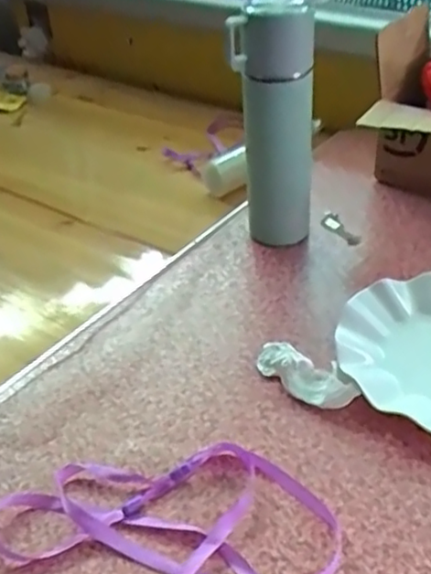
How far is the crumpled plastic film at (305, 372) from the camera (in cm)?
54.3
